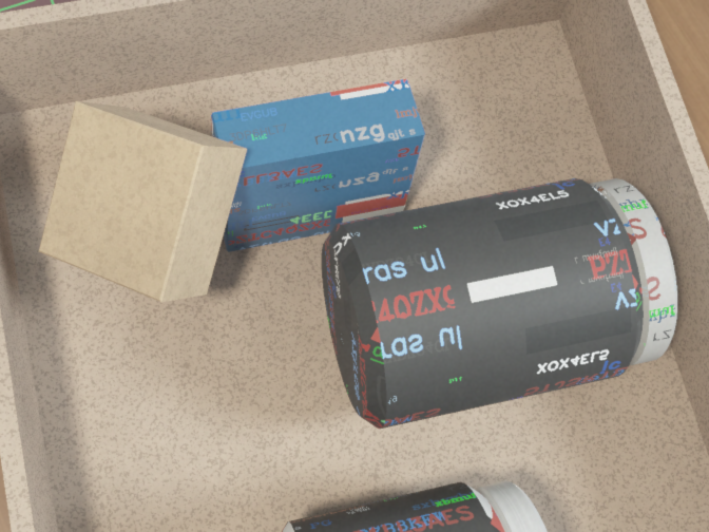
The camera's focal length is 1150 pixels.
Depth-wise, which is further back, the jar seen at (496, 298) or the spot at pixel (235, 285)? That's the spot at pixel (235, 285).
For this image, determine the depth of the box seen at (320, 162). That's 46.6 centimeters.
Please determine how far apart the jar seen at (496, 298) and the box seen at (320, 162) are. Best guess: 9.1 centimeters.
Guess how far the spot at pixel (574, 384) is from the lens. Estimated at 47.6 centimeters.
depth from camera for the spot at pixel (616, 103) Estimated at 53.9 centimeters.
